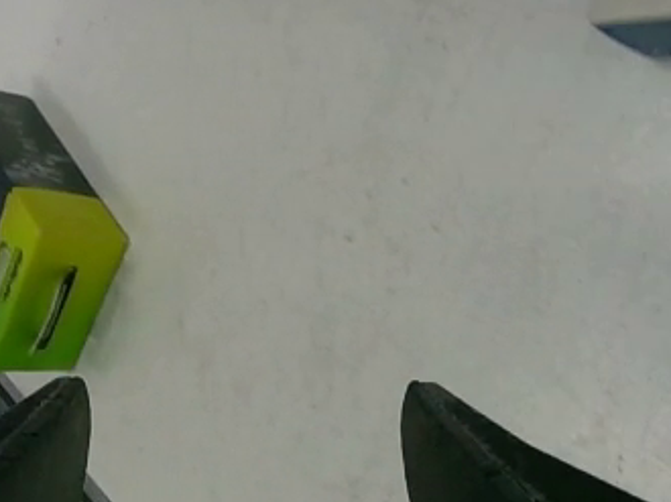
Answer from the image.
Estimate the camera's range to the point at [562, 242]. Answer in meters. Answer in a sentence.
The point at [562, 242] appears at a camera distance of 0.257 metres.

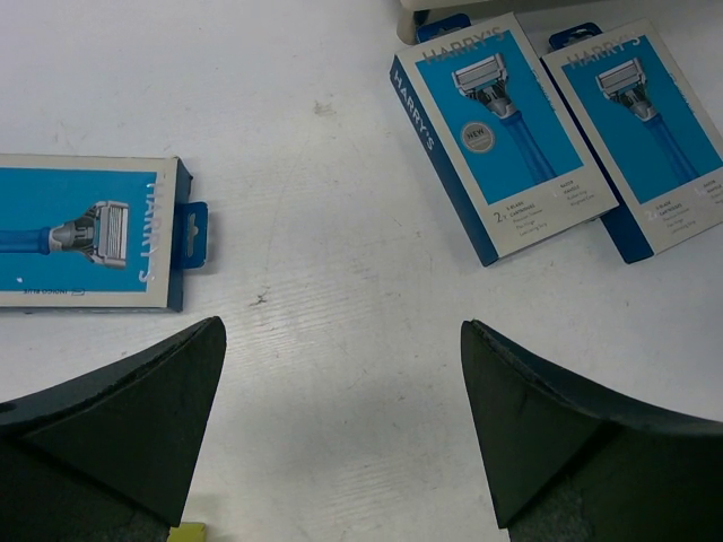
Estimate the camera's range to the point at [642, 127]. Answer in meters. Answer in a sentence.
The point at [642, 127] appears at a camera distance of 0.366 metres.

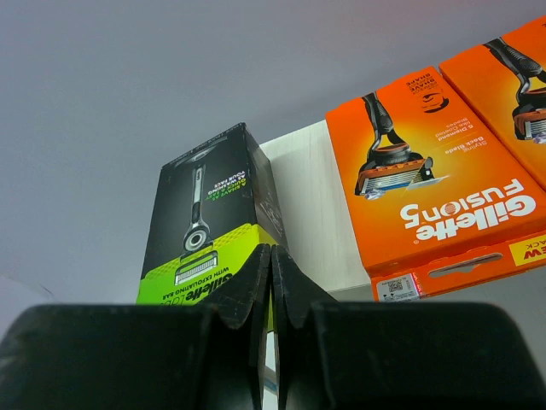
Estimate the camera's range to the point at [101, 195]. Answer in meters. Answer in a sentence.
The point at [101, 195] appears at a camera distance of 0.513 metres.

